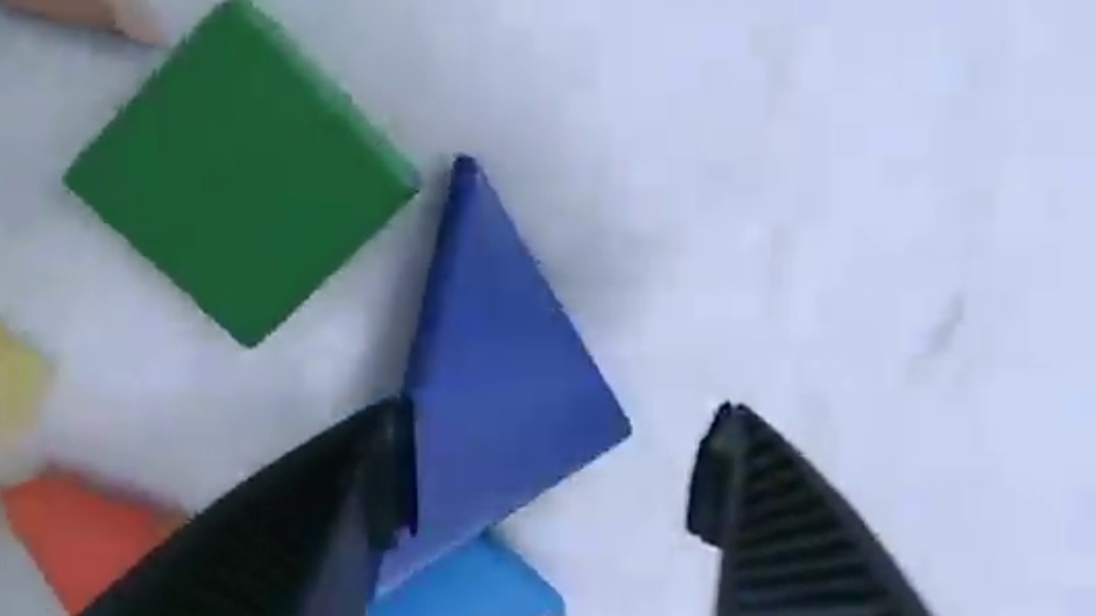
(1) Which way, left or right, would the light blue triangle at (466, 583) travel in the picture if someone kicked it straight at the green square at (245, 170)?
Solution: left
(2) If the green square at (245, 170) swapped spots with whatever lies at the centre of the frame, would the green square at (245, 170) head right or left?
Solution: right
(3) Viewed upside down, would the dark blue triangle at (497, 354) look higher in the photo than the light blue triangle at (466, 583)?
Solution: no
